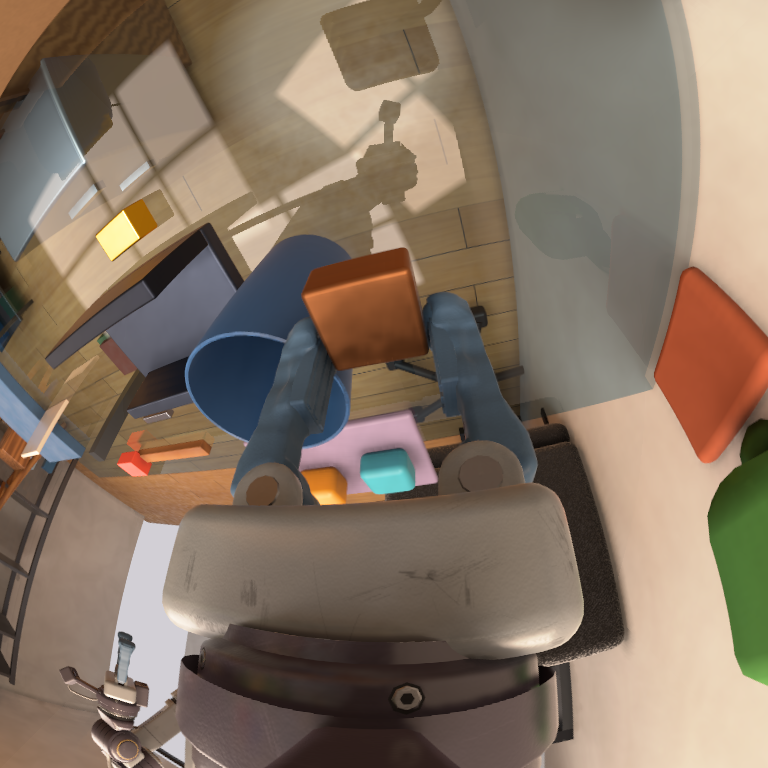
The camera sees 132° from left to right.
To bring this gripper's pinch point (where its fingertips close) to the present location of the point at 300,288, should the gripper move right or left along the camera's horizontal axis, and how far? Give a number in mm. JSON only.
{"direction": "left", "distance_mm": 42}

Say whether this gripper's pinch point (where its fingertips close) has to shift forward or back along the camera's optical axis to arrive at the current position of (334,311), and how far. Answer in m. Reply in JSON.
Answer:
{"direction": "back", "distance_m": 0.023}

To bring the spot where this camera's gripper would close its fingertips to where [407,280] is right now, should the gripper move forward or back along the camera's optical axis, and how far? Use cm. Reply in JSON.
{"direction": "back", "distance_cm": 3.0}

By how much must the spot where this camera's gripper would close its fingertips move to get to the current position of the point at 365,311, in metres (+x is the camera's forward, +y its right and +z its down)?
(-0.023, -0.004, -0.002)

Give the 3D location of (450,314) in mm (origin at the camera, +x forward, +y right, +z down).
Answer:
(102, 21, -22)

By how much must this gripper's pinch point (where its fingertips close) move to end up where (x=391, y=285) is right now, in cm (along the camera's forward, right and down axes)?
(-2.9, 0.4, -0.9)

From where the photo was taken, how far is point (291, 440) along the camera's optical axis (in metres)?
0.091

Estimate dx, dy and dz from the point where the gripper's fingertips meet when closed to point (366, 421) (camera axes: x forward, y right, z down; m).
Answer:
(0.249, -0.018, 0.062)

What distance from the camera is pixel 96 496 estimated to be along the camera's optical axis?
8.542 ft

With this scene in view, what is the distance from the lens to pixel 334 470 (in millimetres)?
427

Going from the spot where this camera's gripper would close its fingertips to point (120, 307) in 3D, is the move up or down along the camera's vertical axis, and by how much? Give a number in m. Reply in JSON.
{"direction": "up", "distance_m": 0.028}

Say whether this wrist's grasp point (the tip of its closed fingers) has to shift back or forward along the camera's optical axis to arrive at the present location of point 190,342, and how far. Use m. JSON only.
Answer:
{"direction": "forward", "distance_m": 0.155}

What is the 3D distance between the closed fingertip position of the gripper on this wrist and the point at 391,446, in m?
0.295

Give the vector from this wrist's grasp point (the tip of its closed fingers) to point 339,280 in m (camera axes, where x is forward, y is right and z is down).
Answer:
(-0.028, -0.011, -0.011)

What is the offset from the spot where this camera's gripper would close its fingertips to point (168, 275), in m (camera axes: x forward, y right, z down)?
(0.045, -0.130, -0.047)

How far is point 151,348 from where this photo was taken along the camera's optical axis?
28.1cm

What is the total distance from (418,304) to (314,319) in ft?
0.107

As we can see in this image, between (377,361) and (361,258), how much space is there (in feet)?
0.115

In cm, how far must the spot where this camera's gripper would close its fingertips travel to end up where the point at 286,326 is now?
4.6
